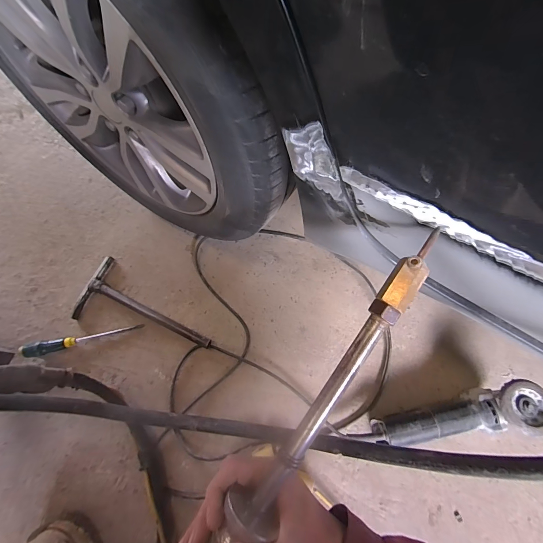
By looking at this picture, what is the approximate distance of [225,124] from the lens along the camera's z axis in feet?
1.04

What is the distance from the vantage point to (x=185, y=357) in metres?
0.62

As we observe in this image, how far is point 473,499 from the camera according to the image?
20.78 inches

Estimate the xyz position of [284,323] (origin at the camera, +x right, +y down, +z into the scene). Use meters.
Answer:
(0.028, 0.115, 0.650)

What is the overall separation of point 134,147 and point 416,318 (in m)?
0.67

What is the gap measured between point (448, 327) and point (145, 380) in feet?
2.17

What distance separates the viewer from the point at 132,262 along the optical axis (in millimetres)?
714

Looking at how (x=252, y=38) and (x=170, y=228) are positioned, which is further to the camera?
(x=170, y=228)

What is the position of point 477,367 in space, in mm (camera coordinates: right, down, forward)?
(428, 199, 608)

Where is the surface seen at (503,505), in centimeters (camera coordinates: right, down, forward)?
(41.6, 42.0, 52.5)

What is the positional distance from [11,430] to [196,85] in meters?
0.73

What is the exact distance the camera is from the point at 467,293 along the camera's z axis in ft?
1.09

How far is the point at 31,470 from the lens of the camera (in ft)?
1.83

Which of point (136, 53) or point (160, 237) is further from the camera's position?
point (160, 237)

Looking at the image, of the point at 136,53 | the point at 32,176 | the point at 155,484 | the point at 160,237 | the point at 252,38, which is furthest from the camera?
the point at 32,176

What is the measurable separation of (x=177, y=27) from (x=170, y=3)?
1.6cm

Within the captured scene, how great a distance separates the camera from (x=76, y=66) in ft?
1.41

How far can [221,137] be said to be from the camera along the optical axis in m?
0.34

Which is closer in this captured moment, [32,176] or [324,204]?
[324,204]

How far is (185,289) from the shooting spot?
0.68 metres

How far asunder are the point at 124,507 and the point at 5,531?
21.4 centimetres

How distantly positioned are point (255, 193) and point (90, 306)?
509 mm

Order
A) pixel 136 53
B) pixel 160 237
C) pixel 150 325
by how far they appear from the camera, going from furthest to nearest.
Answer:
pixel 160 237, pixel 150 325, pixel 136 53
